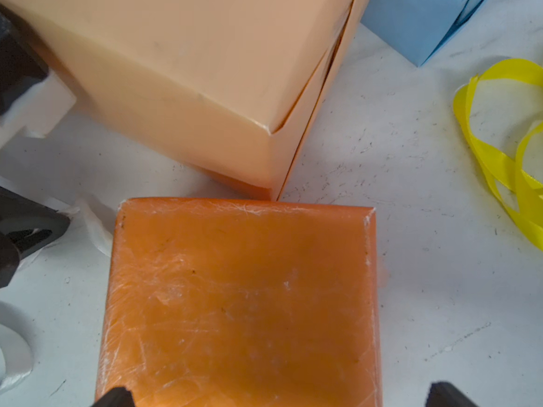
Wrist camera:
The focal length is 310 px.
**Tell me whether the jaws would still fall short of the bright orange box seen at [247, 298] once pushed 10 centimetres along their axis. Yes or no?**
No.

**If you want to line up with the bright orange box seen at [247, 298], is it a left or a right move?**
Left.

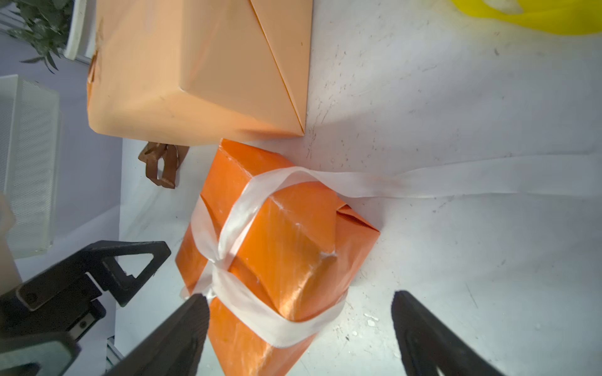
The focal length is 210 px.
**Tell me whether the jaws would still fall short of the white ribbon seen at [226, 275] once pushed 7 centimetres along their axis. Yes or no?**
No.

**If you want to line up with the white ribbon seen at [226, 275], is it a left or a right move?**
Left.

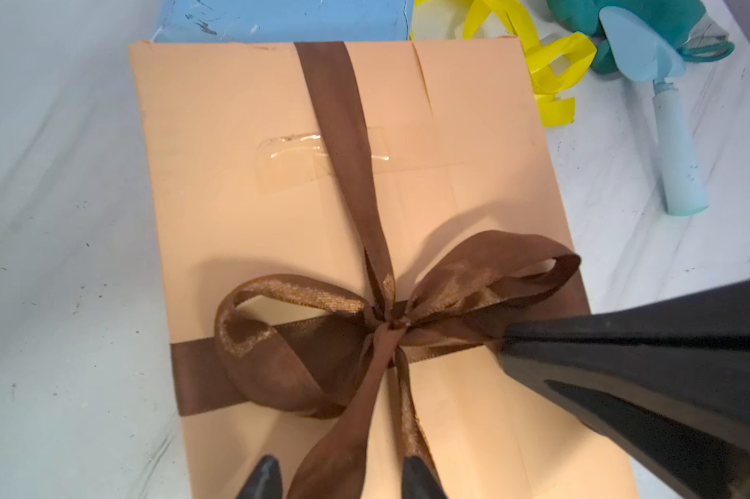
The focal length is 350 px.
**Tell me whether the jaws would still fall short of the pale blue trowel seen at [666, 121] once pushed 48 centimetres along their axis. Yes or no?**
No.

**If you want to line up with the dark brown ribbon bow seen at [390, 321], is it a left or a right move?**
Right.

